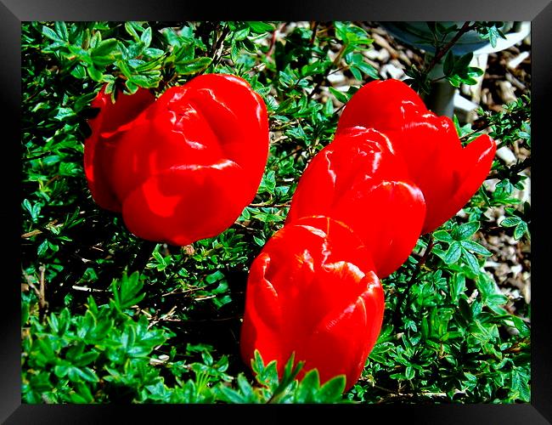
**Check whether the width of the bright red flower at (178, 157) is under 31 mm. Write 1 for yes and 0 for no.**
0

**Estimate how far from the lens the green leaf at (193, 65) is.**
The depth is 515 mm.

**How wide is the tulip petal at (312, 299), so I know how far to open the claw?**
I'd put it at 53 mm.

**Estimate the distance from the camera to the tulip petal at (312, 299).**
Close to 448 mm.

